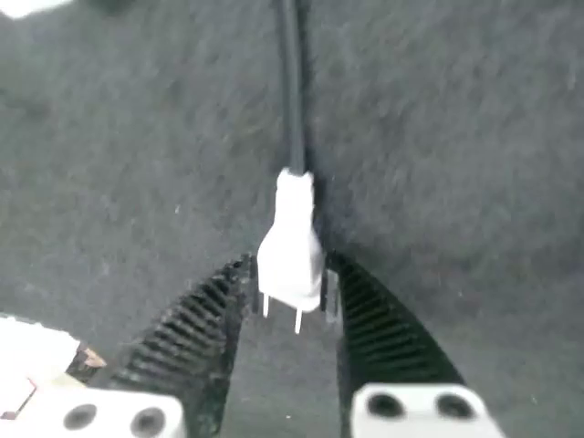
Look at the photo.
Question: How far away from the viewer does the spot at 346,89 sit? Round it.
Answer: 10 cm

Question: please estimate depth for the white plug located at 291,259
Round it.
Answer: 12 cm

Question: Which lies at a shorter distance from the camera: the spot at 423,204 or the spot at 38,223?
Answer: The spot at 423,204

Question: Checking: how far is the spot at 173,141 from my camera right now? Round it.
Answer: 12 cm

Question: Which of the spot at 568,296 and the spot at 94,406 is the camera farther from?
Answer: The spot at 568,296

Question: Give an estimate of the distance between the white plug located at 291,259 and the spot at 568,296. Round it.
Answer: 8 cm

Question: How far is the spot at 541,347 from where the picture was taken? Round it.
Answer: 14 cm

